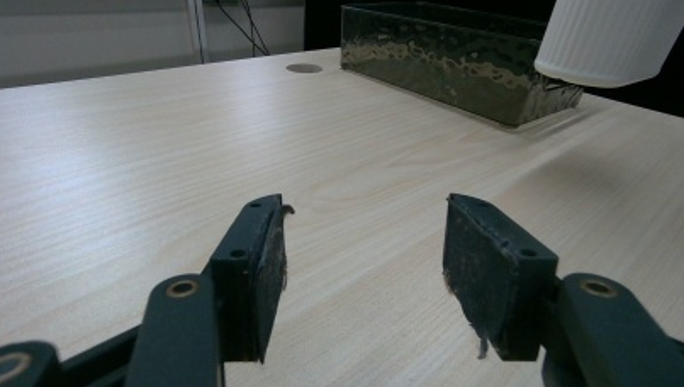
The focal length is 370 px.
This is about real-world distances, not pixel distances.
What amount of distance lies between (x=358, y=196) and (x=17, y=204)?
204mm

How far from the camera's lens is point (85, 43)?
1.213 m

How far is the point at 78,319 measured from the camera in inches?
5.92

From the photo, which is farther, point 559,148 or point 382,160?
point 559,148

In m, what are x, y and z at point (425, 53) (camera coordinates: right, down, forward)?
(0.096, -0.162, 0.426)

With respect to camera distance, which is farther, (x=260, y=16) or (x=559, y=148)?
(x=260, y=16)

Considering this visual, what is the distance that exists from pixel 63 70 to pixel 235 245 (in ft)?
4.979

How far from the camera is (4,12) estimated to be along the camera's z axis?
1.068 metres

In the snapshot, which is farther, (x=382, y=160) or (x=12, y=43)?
(x=12, y=43)

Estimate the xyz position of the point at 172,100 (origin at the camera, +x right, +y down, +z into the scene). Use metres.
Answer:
(-0.171, -0.093, 0.367)

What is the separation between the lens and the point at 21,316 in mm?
149

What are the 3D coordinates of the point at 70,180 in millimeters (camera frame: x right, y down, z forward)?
(-176, -8, 233)

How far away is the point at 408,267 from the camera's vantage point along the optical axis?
19.7cm

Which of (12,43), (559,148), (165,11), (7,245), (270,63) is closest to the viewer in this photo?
(7,245)

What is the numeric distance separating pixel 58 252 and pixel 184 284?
0.536 ft

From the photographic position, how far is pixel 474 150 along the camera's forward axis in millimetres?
337

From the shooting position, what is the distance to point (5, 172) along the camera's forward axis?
0.771 feet

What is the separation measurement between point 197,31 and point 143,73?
114.8cm

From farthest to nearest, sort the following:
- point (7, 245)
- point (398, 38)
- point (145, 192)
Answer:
1. point (398, 38)
2. point (145, 192)
3. point (7, 245)

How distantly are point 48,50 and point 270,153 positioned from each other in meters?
1.319

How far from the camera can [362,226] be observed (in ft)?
0.731

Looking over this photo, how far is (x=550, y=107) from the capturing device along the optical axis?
0.427 metres

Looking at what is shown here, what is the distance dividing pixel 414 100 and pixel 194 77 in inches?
10.41
